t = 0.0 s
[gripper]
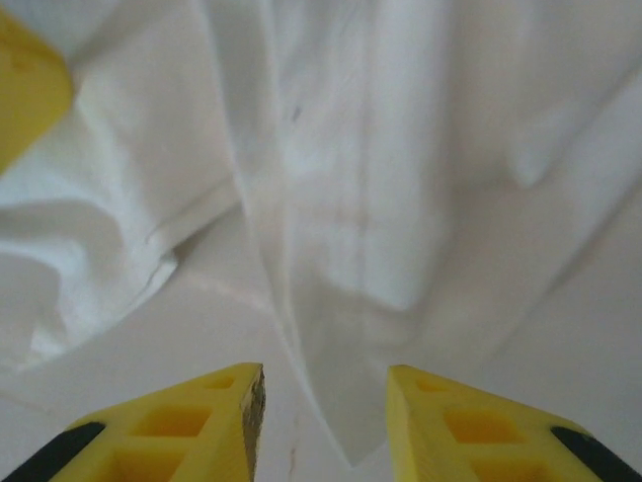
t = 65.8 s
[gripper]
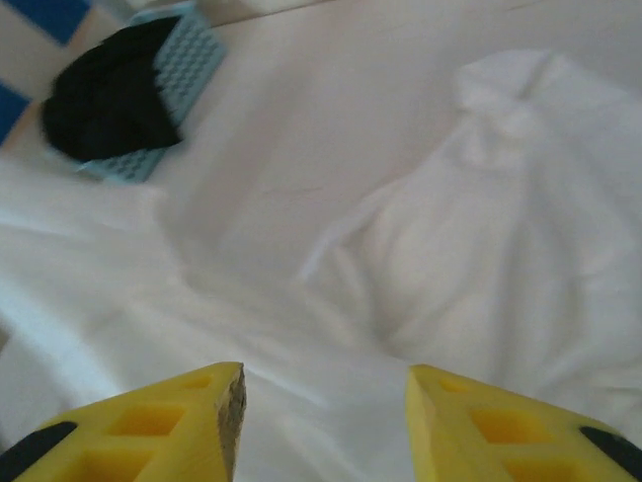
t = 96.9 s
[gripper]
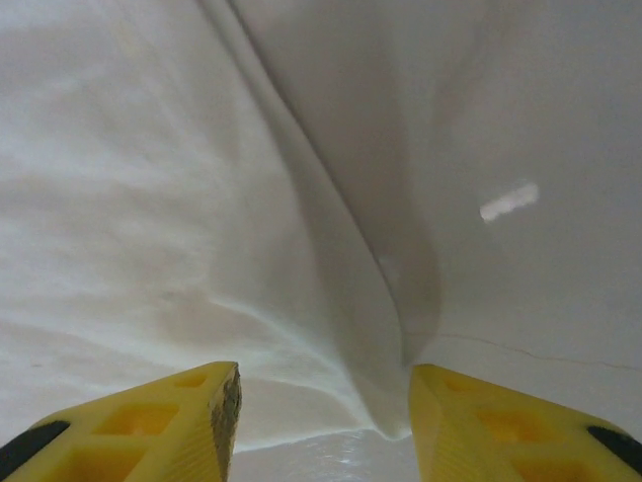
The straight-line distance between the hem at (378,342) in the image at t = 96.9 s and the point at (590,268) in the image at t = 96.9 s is 0.055 m.
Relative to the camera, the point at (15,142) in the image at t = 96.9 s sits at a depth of 0.093 m.
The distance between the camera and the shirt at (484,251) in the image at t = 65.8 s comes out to 0.246 m.
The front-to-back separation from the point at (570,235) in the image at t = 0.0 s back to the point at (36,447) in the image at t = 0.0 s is 0.096 m.
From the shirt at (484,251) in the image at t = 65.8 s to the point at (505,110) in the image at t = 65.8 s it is 0.146 m.
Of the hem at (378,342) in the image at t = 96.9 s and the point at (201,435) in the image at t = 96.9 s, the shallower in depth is the point at (201,435) in the image at t = 96.9 s.
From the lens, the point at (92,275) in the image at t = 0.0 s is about 0.175 m away.
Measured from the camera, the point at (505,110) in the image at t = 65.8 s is 0.324 m away.
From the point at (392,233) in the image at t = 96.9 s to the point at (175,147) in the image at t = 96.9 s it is 0.054 m.
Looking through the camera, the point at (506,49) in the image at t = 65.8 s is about 0.352 m away.
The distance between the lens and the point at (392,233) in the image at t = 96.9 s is 0.096 m.
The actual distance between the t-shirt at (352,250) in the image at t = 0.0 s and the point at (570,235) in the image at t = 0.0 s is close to 0.066 m.
